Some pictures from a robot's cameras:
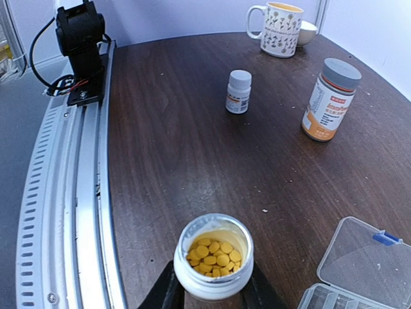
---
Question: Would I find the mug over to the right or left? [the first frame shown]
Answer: right

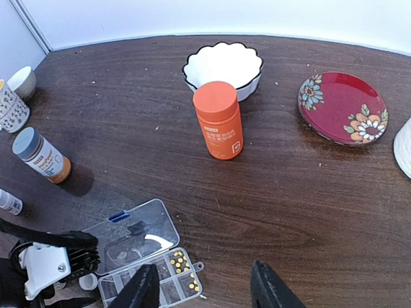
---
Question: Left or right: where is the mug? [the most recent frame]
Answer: left

